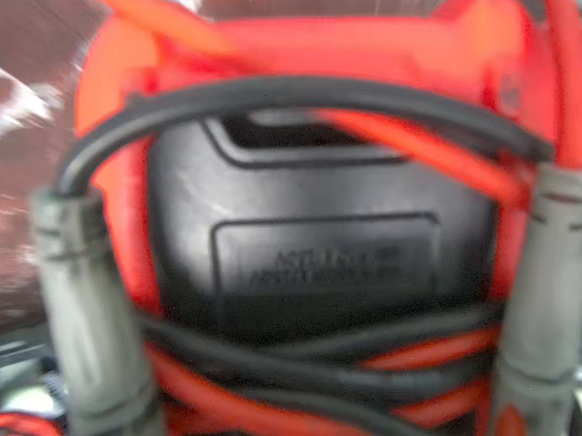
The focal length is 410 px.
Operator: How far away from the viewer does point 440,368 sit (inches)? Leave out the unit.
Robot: 2.6
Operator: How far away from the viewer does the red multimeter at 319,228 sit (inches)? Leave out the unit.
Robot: 2.7
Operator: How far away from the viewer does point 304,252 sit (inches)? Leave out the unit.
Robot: 2.7
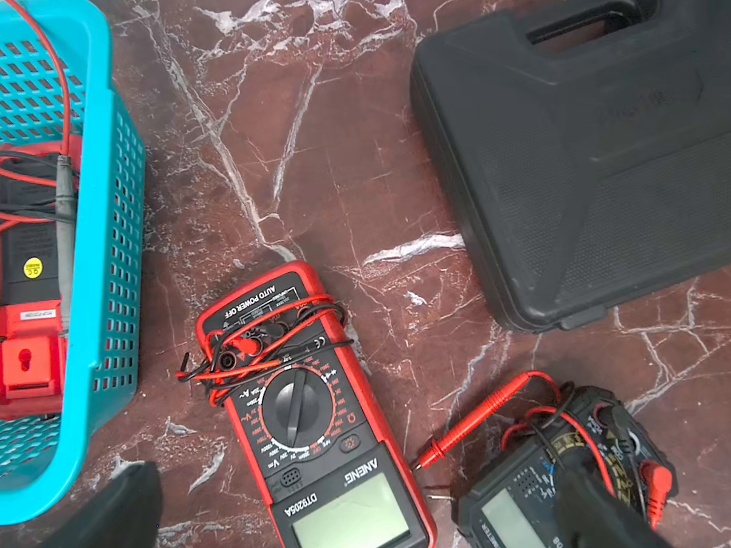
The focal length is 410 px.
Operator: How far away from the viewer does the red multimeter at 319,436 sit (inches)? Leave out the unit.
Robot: 10.1
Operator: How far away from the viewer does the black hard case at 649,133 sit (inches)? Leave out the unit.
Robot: 9.6
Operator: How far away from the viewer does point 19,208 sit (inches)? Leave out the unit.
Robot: 9.8
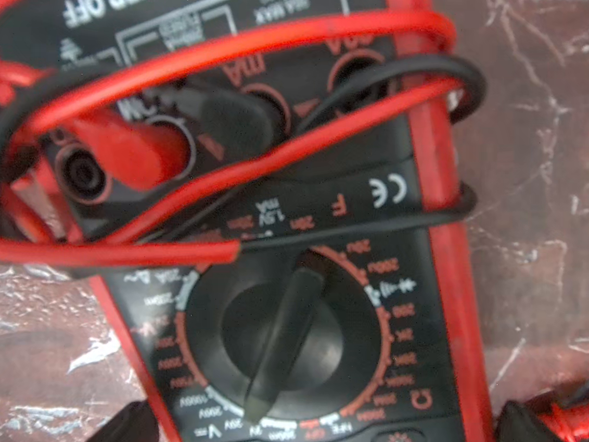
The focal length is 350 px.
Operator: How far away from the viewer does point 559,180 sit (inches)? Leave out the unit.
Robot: 3.6
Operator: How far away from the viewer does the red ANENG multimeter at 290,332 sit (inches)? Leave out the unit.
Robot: 3.0
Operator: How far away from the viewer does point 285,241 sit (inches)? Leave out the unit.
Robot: 2.8
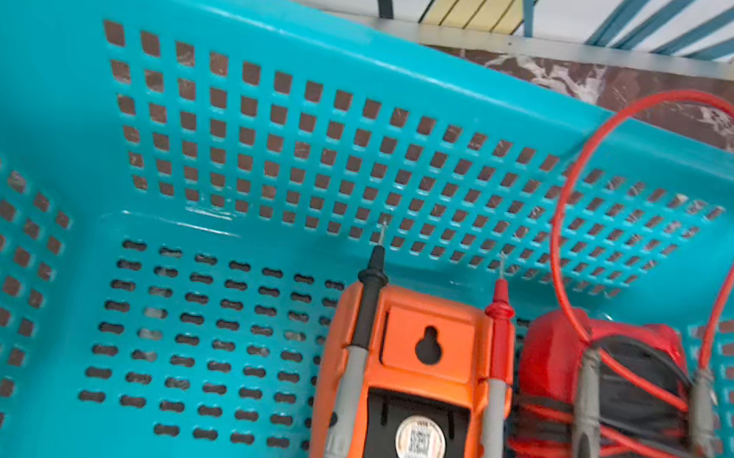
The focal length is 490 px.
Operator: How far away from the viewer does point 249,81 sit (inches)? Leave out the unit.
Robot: 7.2
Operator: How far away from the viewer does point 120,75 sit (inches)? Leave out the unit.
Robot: 7.2
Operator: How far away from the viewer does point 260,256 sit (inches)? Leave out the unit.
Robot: 9.6
